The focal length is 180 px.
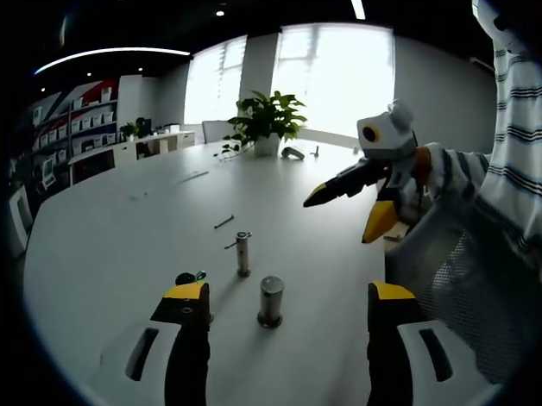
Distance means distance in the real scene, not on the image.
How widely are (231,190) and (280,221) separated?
0.193 meters

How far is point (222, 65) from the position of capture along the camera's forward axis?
9.153ft

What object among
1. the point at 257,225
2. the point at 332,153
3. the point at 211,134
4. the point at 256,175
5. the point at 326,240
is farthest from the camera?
the point at 211,134

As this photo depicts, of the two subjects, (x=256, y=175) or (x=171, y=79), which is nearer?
(x=256, y=175)

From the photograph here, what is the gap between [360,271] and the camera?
23.6cm

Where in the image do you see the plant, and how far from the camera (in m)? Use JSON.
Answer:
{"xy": [264, 120], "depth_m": 0.856}

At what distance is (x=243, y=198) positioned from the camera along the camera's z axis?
0.444 metres

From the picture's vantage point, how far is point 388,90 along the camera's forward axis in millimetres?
1710

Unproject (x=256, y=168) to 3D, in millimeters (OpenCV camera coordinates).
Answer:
(-56, -135, 708)

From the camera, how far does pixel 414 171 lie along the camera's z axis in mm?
170

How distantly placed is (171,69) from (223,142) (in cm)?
444.8

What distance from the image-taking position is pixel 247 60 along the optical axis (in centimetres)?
241.3

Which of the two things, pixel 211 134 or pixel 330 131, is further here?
pixel 330 131

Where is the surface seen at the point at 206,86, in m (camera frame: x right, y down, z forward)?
(-1.403, -2.437, 3.117)

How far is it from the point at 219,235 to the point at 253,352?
0.204 metres

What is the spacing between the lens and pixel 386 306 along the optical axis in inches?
2.71

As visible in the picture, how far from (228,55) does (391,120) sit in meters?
3.860

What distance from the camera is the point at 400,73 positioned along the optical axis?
148.8cm
